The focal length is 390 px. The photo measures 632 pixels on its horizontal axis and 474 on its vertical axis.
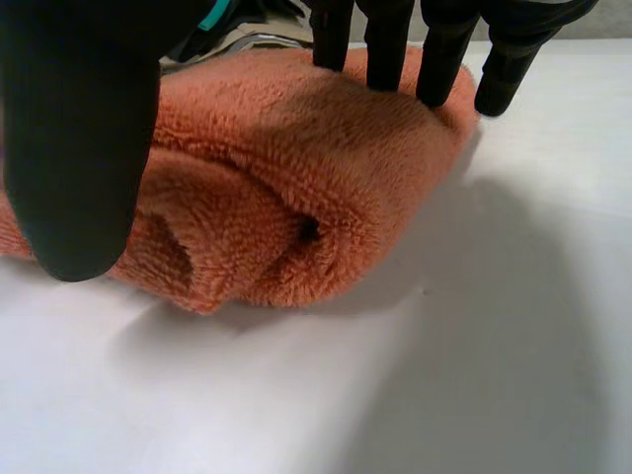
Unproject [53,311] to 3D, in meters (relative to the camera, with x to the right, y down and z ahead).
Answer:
(-0.150, 0.045, 0.224)

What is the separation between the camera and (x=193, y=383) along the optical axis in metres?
0.17

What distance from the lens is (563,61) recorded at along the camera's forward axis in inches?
15.56

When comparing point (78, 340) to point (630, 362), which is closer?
point (630, 362)

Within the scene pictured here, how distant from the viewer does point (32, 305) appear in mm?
230

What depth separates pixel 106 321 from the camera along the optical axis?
211 mm

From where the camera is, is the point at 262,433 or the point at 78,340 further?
the point at 78,340

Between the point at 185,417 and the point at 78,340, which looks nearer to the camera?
the point at 185,417

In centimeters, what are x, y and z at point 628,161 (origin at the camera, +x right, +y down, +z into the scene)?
(18.6, -4.3, 22.7)

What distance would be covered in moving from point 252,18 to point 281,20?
0.139 ft

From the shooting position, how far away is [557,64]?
38.3cm

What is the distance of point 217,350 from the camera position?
0.18 m

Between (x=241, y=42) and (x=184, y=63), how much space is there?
0.07 metres

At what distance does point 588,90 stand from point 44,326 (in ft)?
1.33

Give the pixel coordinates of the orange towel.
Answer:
(297, 178)

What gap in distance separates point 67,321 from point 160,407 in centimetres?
8.9

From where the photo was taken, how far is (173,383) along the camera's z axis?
176mm

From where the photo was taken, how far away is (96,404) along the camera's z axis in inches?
6.94
